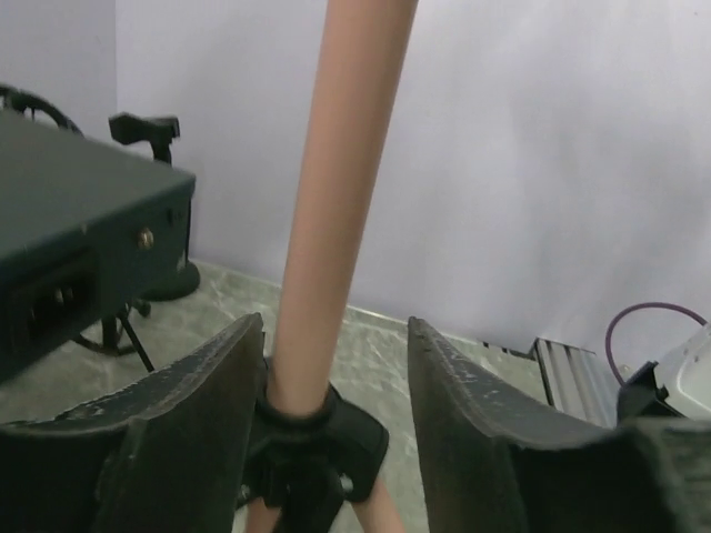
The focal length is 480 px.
Between the point at (474, 425) and the point at (476, 215), the one that lies farther from the camera is the point at (476, 215).
Between the point at (518, 465) and the point at (72, 239), the one that lies farther from the camera is the point at (72, 239).
Between the point at (499, 130) and the point at (33, 319), the one that lies farther from the camera is the point at (499, 130).
From where the picture was taken, the point at (63, 503) is about 2 inches away.
In the real scene, the point at (63, 503) and the point at (518, 465) are separated by 2 inches, point to point.
